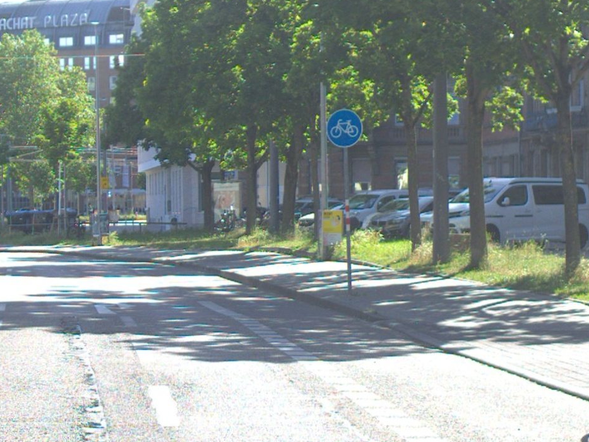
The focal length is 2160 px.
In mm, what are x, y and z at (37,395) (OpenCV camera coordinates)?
(-2006, 1356, 16838)

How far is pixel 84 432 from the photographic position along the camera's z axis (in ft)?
47.1

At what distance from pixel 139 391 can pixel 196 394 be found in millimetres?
503

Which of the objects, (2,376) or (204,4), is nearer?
(2,376)

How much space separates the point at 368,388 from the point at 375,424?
2.78m

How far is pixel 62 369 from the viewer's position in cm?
1933

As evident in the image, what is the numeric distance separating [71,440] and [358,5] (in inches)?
1011

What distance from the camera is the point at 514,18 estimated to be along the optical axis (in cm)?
3700

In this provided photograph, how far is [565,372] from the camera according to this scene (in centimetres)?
1979

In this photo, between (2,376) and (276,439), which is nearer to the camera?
(276,439)

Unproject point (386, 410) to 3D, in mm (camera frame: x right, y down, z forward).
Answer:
(691, 1408, 16257)

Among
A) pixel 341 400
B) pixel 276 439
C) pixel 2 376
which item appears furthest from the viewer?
pixel 2 376

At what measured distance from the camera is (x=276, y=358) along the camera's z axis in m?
21.0

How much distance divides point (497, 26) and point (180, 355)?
58.9ft

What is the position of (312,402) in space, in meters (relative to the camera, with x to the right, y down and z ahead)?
(0.14, 1.39, 16.73)

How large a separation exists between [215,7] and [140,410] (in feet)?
176

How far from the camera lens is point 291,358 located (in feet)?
68.9

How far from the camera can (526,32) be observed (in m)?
37.5

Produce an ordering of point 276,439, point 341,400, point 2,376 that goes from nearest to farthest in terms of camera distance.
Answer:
point 276,439
point 341,400
point 2,376

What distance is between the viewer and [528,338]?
2419 cm

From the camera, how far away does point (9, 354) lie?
69.4 ft

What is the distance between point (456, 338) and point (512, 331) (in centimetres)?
100

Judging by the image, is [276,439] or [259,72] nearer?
[276,439]
